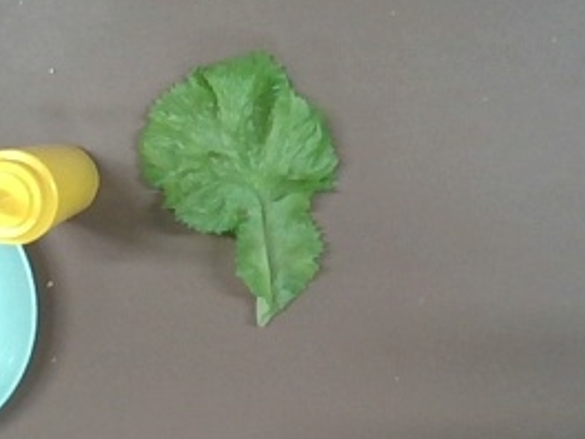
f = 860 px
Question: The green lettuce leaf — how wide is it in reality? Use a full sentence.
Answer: To fit around the green lettuce leaf, the fingers should spread 143 millimeters.

